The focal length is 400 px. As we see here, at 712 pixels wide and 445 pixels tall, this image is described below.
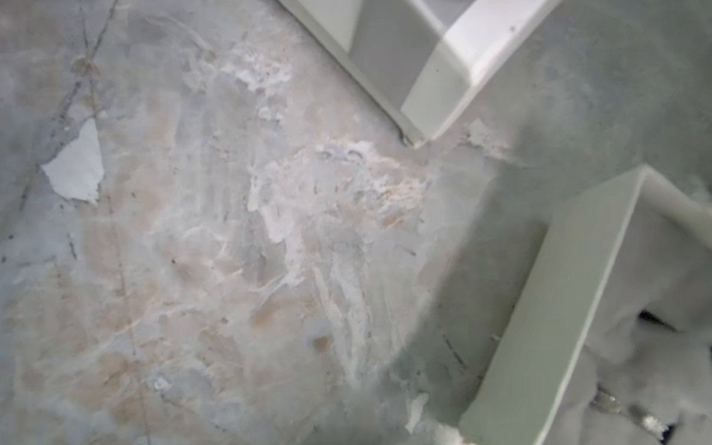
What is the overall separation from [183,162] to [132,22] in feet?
0.134

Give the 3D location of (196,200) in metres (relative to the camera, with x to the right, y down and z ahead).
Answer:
(-0.045, -0.005, 0.112)

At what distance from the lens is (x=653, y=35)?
0.527ft

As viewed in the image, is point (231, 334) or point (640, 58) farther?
point (640, 58)

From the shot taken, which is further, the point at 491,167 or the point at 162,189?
the point at 491,167

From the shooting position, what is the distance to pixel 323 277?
0.375 ft

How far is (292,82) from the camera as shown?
0.126 m

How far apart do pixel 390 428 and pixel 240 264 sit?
6.0cm

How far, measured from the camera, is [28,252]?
99 millimetres

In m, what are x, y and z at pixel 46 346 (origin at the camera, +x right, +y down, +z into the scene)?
(-0.079, 0.029, 0.095)

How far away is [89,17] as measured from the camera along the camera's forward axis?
0.384 feet

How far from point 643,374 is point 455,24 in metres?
0.094

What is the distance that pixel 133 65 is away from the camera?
0.117 m

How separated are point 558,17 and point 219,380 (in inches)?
6.13

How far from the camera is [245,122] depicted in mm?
120

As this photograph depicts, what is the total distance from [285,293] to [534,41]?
0.114 metres

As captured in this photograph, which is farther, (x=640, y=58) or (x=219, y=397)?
(x=640, y=58)

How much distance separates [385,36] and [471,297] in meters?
0.071

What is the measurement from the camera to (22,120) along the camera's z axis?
0.107 m

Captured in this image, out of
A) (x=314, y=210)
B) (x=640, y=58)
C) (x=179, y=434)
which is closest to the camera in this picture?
(x=179, y=434)

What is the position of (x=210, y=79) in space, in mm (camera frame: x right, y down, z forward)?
(-43, -38, 121)

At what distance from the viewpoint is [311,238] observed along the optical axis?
4.58 inches

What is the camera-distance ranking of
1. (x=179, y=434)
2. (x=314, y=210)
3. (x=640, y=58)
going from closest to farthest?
(x=179, y=434) < (x=314, y=210) < (x=640, y=58)
